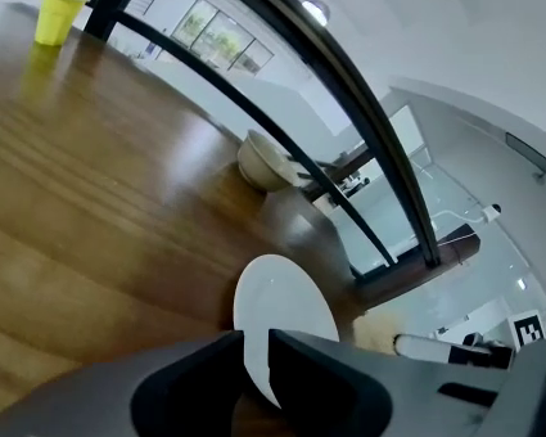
The plate at column 285, row 303 to the point at column 208, row 242, how far?
A: 21.0 centimeters
B: 5.5 centimeters
C: 10.7 centimeters
C

nearer the camera? the plate at column 285, row 303 or the point at column 154, row 249
A: the plate at column 285, row 303
B: the point at column 154, row 249
B

distance camera the point at column 294, row 97
A: 121.8 centimeters
B: 183.7 centimeters
B

